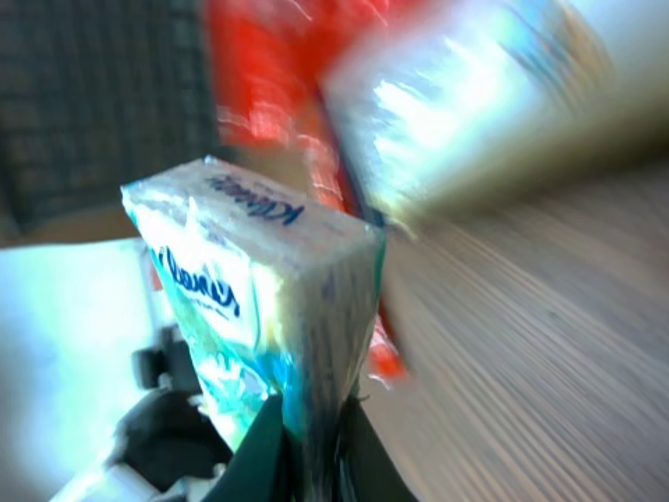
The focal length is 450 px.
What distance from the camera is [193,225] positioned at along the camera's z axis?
0.09m

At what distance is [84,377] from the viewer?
269.2 centimetres

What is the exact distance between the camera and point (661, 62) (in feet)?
0.32

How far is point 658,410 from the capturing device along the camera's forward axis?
4.42 inches

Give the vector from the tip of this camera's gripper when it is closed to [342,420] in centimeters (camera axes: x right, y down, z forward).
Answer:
(0.6, -0.4, -1.4)

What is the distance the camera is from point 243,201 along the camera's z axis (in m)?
0.09

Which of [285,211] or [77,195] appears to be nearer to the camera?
[285,211]

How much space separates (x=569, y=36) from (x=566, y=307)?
2.85 inches

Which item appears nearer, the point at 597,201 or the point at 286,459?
the point at 286,459

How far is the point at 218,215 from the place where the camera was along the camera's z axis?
8.5cm

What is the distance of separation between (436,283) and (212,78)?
42.4cm

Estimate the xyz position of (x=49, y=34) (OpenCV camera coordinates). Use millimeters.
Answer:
(-275, -209, 419)

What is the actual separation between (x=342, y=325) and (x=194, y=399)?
0.40 metres

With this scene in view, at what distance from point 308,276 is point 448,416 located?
0.519 feet

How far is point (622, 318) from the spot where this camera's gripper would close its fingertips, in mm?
82

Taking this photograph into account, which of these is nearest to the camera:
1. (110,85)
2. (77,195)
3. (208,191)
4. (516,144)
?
(208,191)

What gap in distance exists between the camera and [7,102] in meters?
0.43

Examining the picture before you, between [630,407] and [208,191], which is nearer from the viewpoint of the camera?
[208,191]

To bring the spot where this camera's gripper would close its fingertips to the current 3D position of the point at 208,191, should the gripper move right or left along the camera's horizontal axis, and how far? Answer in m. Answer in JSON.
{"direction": "left", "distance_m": 0.022}

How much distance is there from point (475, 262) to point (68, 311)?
2.91 meters

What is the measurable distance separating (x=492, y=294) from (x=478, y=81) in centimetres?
8.2

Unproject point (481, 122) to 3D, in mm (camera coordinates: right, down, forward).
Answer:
(34, -30, 106)

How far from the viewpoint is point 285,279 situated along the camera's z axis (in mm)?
68

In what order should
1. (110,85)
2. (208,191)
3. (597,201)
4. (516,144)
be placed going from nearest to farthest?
1. (208,191)
2. (597,201)
3. (516,144)
4. (110,85)

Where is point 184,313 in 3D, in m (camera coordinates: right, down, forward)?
(-0.035, 0.014, 0.104)

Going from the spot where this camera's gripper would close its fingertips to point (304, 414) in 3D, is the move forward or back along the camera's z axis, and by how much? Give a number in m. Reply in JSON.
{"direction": "back", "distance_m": 0.019}

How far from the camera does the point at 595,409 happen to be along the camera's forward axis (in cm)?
12.9
